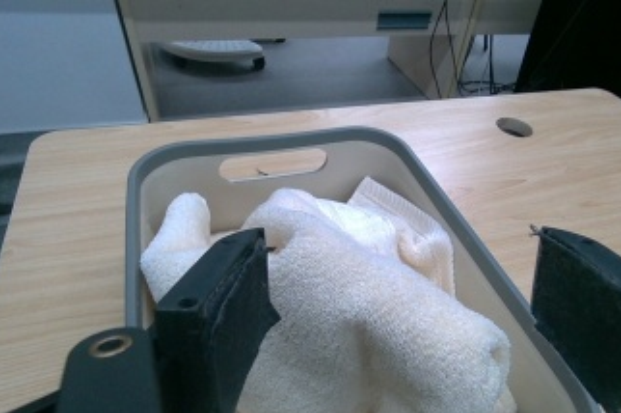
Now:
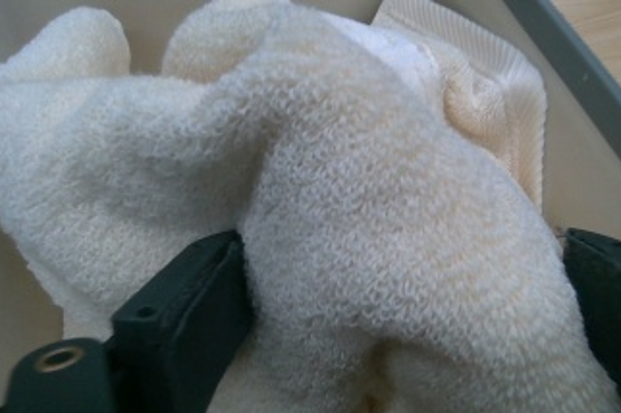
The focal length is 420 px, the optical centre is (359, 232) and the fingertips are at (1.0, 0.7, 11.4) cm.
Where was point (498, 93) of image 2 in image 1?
[427, 244]
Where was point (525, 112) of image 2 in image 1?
[442, 255]
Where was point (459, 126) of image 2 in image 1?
[406, 261]
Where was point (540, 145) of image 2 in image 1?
[452, 273]
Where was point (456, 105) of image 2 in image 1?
[404, 249]
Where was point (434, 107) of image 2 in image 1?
[393, 250]
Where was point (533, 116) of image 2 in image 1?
[446, 257]
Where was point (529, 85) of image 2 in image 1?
[443, 240]
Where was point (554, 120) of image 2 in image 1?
[458, 260]
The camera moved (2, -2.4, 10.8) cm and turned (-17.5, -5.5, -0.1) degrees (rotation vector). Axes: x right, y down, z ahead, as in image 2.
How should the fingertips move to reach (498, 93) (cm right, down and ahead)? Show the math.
In image 1: (427, 244)
Lens distortion: small
Without the rotation = (427, 244) rotated by (17.5, 5.5, 0.1) degrees = (473, 112)
Shift in x = 473 - 498 = -25 px
Pixels from centre = 473 - 359 = 114 px
Depth = (focal length * move right - pixels from centre * move ahead) / shift = (420 * 2 - 114 * 10.8) / (-25) = (840 - 1231.2) / (-25) = -391.2 / (-25) = 15.6 cm
Right of the camera = (x - centre x) * depth / focal length = (498 - 359) * 15.6 / 420 = 5.2 cm
Down from the camera = (y - centre y) * depth / focal length = (93 - 232) * 15.6 / 420 = -5.2 cm
From the fingertips = (right, down, depth) - fingertips = (5.2, -5.2, 15.6) - (1.0, 0.7, 11.4) = (4.2, -5.9, 4.2) cm
Would the fingertips close on that exact spot? no
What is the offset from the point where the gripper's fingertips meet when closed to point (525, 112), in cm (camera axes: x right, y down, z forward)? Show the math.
In image 1: (442, 255)
Lens distortion: small
Without the rotation = (442, 255) rotated by (17.5, 5.5, 0.1) degrees = (489, 123)
Shift in x = 489 - 525 = -36 px
Pixels from centre = 489 - 359 = 130 px
Depth = (focal length * move right - pixels from centre * move ahead) / shift = (420 * 2 - 130 * 10.8) / (-36) = (840 - 1404) / (-36) = -564 / (-36) = 15.7 cm
Right of the camera = (x - centre x) * depth / focal length = (525 - 359) * 15.7 / 420 = 6.2 cm
Down from the camera = (y - centre y) * depth / focal length = (112 - 232) * 15.7 / 420 = -4.5 cm
From the fingertips = (right, down, depth) - fingertips = (6.2, -4.5, 15.7) - (1.0, 0.7, 11.4) = (5.2, -5.2, 4.3) cm
Would the fingertips close on that exact spot? no
